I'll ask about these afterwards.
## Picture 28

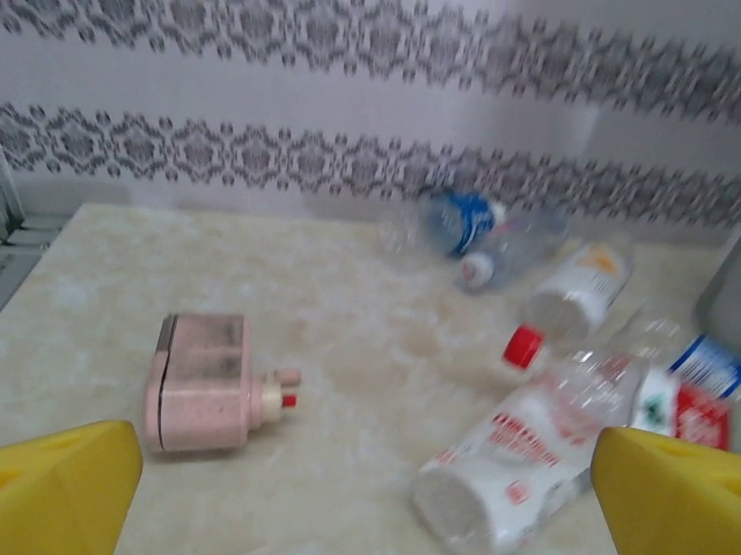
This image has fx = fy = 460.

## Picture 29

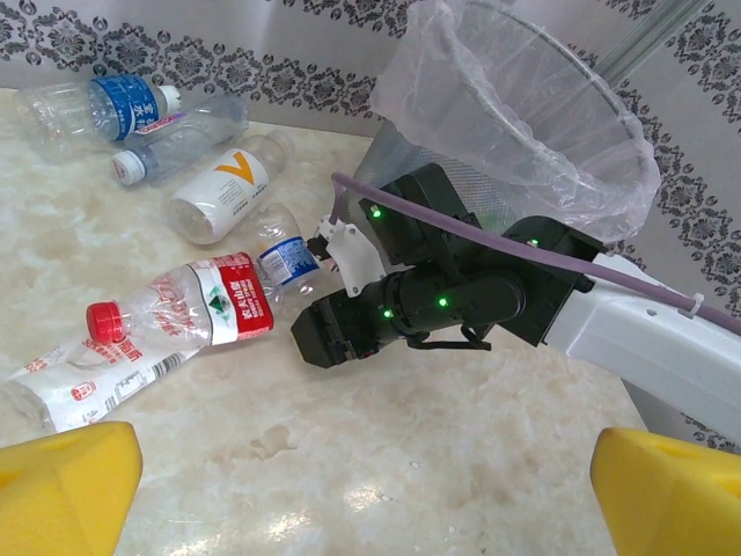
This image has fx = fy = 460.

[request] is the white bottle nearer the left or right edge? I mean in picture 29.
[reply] left
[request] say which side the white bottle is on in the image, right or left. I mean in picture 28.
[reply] right
